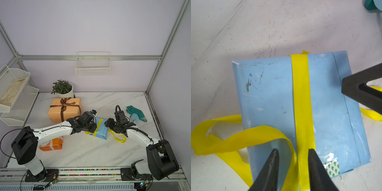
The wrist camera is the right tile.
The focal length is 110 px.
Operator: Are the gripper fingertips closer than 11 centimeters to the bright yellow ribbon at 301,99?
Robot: Yep.
